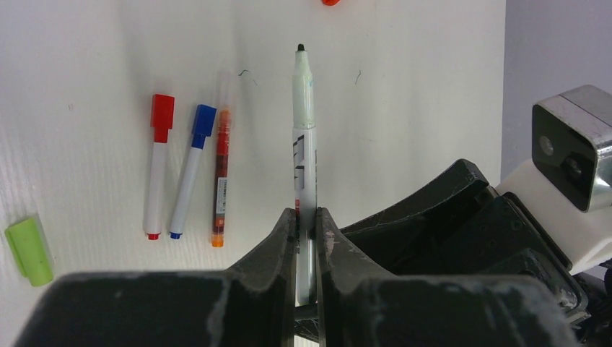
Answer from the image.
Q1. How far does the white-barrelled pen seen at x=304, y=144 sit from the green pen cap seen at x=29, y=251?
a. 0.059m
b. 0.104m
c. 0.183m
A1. c

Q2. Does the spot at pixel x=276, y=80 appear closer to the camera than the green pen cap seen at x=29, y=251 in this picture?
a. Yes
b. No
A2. b

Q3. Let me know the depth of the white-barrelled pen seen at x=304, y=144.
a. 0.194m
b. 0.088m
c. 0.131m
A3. c

